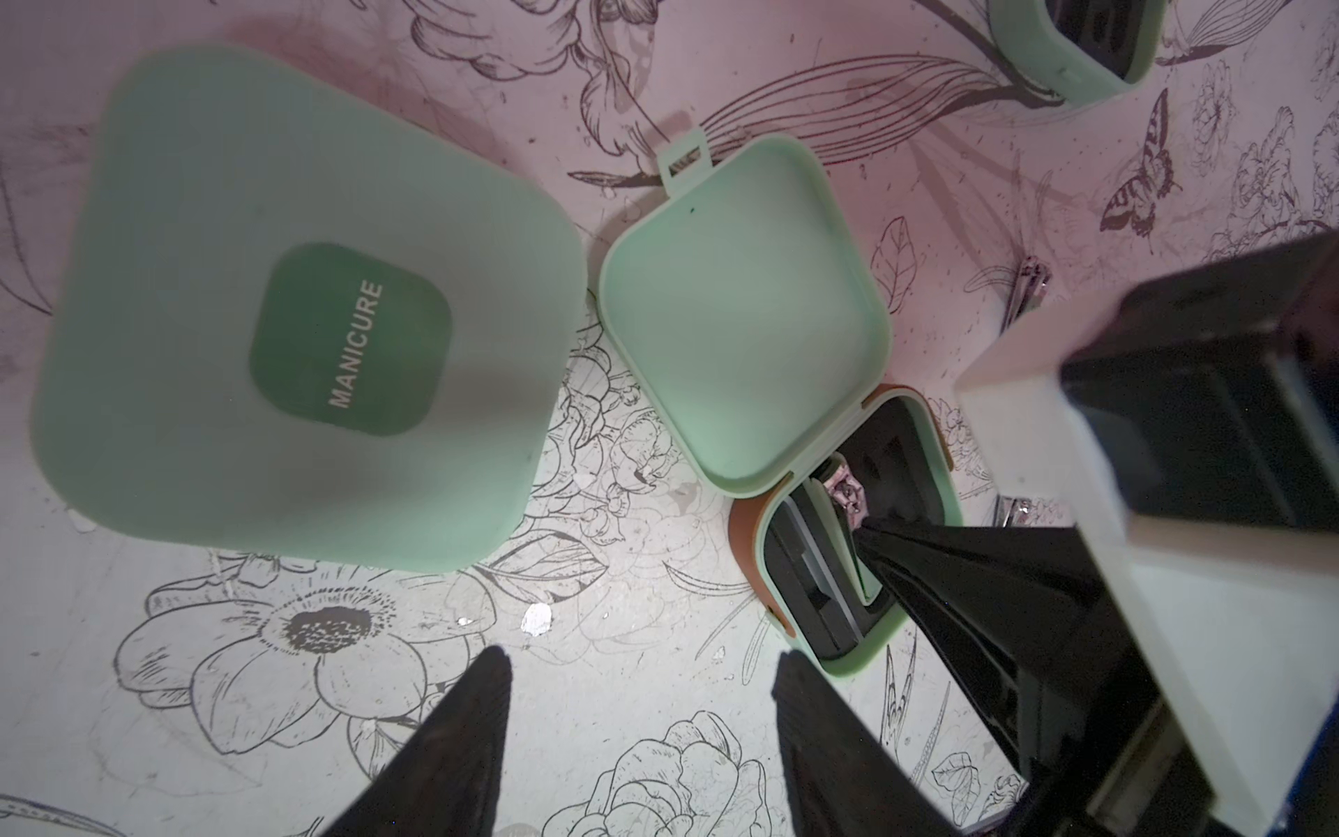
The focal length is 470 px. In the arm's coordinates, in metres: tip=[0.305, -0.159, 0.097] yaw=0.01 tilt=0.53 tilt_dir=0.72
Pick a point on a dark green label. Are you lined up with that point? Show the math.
Dark green label: pixel (351, 341)
Going straight down, the gripper lands at: (551, 528)
Offset right in the picture ≈ -0.055 m
Offset up in the picture ≈ 0.063 m
Picture right, in the arm's axes = (cos(yaw), sin(yaw)) = (cos(0.01), sin(0.01)) = (1.000, 0.010)
Picture up, in the arm's axes = (-sin(yaw), cos(yaw)) = (-0.010, 1.000)
Move = offset right × picture right + offset up × picture up = -0.055 × (1.000, 0.010) + 0.063 × (-0.010, 1.000) = (-0.056, 0.062) m
New position = tip + move = (0.305, -0.159) + (-0.056, 0.062) = (0.249, -0.097) m
Distance to move = √((-0.056)² + 0.062²) = 0.084 m
Lined up (within 0.02 m)? 0.084 ≥ 0.02, so no
